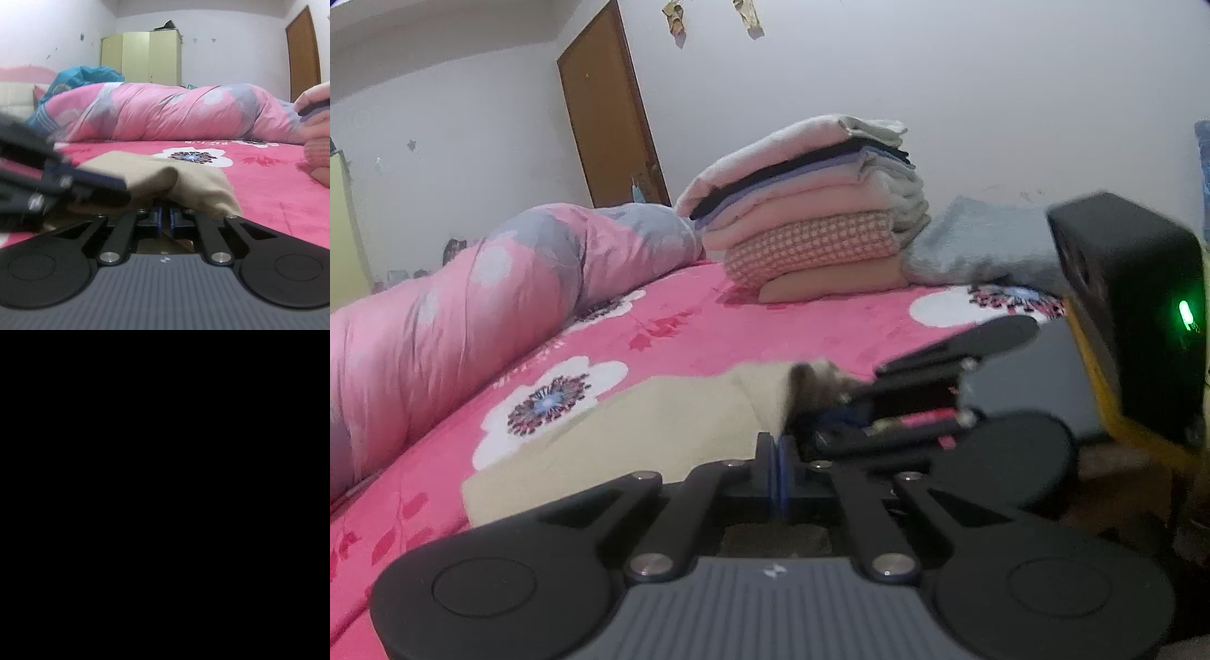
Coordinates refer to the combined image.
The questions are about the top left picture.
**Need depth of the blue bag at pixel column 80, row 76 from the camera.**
896 mm

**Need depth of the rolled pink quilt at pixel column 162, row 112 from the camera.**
729 mm

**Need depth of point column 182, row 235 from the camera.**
98 mm

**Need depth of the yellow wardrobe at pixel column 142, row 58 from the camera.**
2107 mm

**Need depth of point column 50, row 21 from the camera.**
1196 mm

